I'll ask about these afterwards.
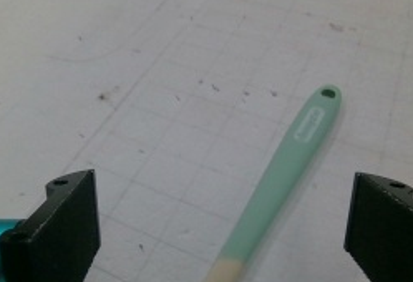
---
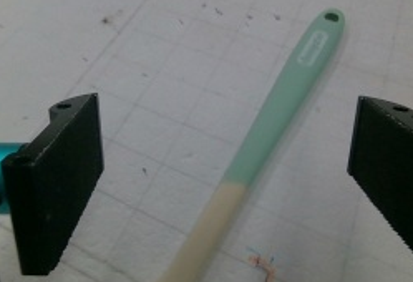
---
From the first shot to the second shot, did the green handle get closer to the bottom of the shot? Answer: no
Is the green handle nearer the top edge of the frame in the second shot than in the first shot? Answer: yes
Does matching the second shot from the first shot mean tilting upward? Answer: no
